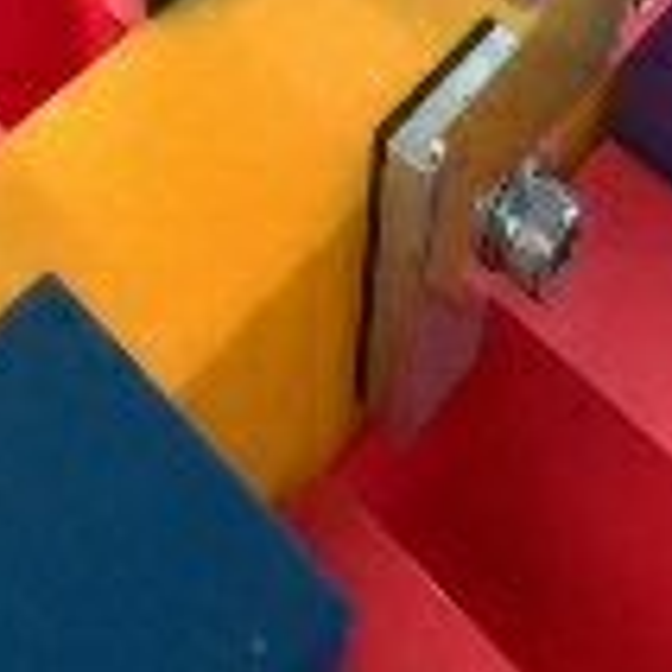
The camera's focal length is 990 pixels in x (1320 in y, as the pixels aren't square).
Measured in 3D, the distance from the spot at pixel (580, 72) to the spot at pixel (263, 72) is 0.042 m.
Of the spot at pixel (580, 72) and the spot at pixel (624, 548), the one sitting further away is the spot at pixel (624, 548).
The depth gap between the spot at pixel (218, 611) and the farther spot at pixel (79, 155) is 0.066 m.
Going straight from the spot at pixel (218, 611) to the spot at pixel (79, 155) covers 0.077 m.
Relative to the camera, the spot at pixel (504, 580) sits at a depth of 0.174 m.
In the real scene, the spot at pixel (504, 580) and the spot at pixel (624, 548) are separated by 0.028 m, point to point.
